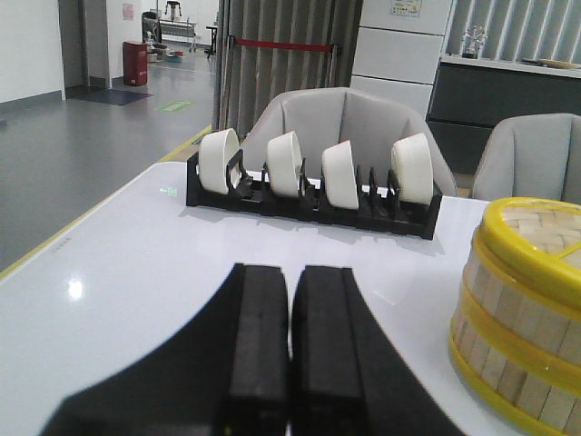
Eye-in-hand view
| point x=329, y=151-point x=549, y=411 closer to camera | point x=549, y=411 |
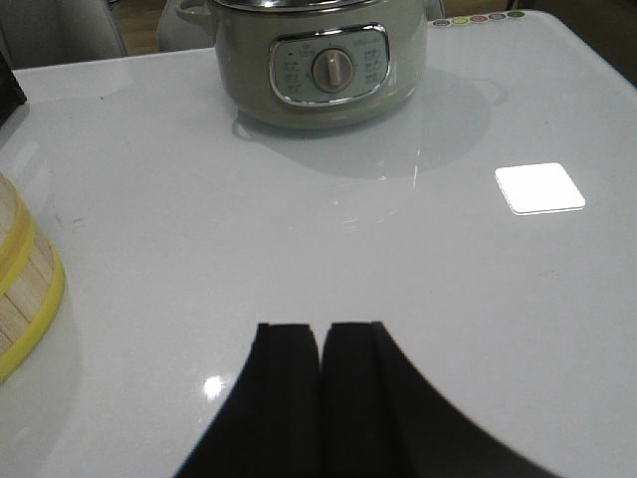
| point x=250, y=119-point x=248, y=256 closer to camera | point x=248, y=256 |
